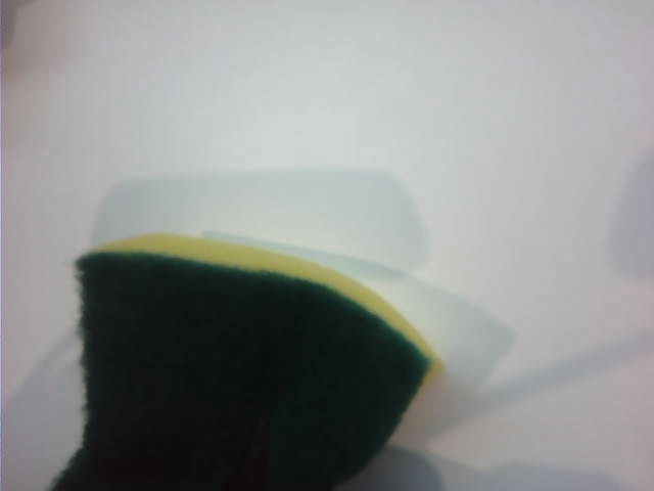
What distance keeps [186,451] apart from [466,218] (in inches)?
2.75

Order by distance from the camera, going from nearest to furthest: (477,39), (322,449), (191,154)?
1. (322,449)
2. (477,39)
3. (191,154)

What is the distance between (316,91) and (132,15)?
6.5 centimetres

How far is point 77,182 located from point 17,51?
0.054 metres

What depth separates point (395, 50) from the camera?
0.106 metres

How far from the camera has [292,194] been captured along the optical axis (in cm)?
11.2

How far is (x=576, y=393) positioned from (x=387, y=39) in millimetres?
84

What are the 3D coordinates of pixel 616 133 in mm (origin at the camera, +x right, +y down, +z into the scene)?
(54, -21, 89)

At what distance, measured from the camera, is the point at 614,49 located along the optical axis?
9.0 centimetres

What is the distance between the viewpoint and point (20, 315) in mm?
140

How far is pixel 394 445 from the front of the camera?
0.098m

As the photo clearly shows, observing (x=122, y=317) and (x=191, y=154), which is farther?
(x=191, y=154)

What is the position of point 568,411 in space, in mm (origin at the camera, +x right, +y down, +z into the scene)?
(44, 31, 87)

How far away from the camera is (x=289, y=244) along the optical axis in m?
0.111

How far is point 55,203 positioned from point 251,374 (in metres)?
0.096

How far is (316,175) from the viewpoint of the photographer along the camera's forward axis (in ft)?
0.361

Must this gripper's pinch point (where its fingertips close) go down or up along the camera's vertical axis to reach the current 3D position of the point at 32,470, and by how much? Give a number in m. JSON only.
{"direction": "down", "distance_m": 0.028}

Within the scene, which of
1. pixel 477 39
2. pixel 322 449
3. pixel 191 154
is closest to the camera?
pixel 322 449

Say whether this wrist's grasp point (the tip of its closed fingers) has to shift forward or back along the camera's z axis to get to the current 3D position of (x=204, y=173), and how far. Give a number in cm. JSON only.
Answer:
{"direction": "forward", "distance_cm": 2.5}

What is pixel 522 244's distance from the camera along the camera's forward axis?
0.304 feet

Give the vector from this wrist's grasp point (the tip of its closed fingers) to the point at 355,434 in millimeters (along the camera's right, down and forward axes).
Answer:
(13, -5, -18)

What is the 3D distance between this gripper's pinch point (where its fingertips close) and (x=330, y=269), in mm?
34

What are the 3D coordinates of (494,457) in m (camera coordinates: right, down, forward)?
(0.031, 0.041, 0.091)

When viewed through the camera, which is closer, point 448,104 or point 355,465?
point 355,465

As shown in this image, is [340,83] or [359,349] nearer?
[359,349]

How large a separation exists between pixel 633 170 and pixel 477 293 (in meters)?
0.036

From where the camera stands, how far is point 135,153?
5.11 inches
